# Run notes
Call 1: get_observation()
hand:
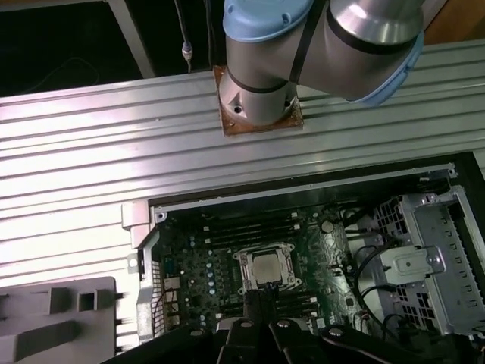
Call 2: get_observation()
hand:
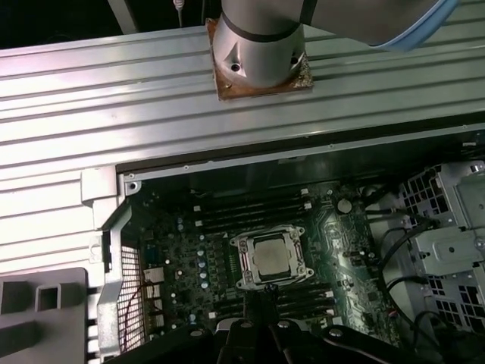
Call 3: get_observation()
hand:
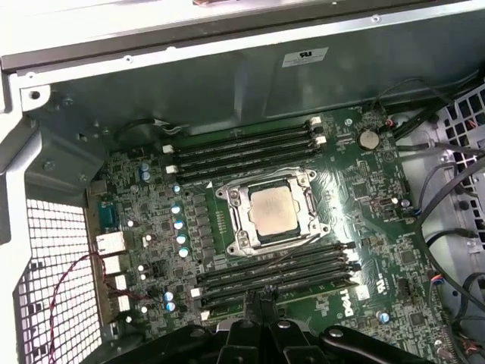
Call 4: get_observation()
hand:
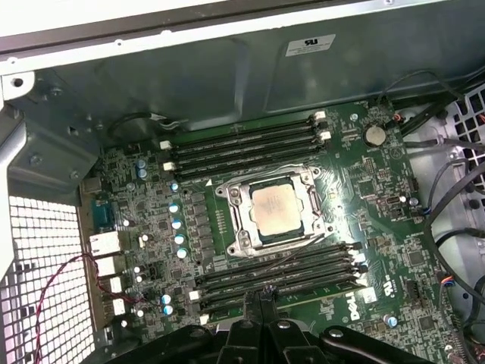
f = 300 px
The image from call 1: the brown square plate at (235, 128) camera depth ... 578 mm
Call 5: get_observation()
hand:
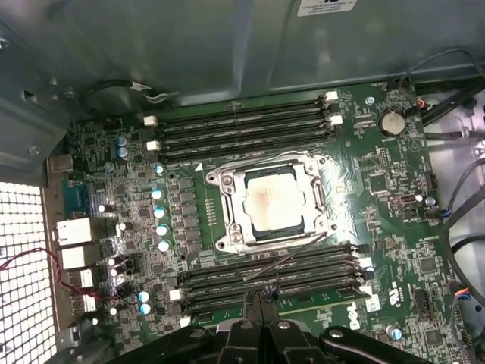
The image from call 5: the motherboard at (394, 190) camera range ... 257 mm
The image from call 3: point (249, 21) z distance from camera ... 161 mm
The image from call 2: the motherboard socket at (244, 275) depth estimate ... 392 mm
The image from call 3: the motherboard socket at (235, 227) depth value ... 291 mm
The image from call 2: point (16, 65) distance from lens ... 496 mm
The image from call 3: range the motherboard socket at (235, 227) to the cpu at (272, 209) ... 39 mm
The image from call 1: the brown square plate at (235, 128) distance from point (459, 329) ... 457 mm
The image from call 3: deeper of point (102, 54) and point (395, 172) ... point (395, 172)
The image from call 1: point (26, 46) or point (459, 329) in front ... point (459, 329)
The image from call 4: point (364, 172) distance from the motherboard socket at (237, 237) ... 140 mm
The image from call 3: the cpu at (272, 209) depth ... 290 mm
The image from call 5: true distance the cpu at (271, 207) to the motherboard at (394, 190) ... 109 mm
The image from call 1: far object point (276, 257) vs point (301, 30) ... point (276, 257)
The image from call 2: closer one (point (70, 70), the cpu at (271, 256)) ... the cpu at (271, 256)
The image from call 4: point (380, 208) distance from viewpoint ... 289 mm
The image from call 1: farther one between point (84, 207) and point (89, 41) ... point (89, 41)
